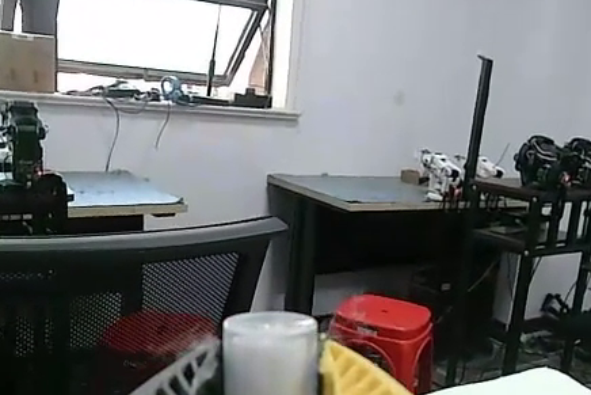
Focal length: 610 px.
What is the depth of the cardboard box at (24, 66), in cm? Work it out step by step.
True span ≈ 19.1 cm
Edge pixels: (23, 89), (27, 34)
Span in the image = √((27 − 23)² + (89 − 34)²) = 55 px
Distance = focal length × true span ÷ span in the image = 610 × 19.1 ÷ 55 = 211.8 cm
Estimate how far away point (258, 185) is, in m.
2.60
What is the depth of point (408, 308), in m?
2.04
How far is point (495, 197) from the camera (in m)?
2.28
